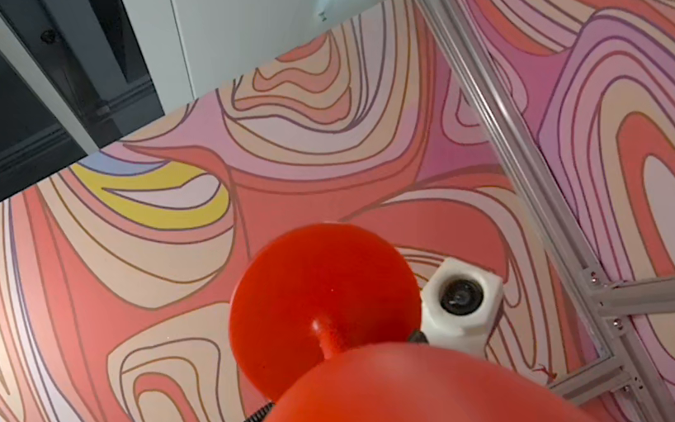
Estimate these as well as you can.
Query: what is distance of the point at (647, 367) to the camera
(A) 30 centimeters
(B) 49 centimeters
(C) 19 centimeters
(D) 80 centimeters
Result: (D) 80 centimeters
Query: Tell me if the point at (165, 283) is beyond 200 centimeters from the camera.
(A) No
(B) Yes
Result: (A) No
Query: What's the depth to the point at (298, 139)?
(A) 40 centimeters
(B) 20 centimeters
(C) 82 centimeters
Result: (C) 82 centimeters
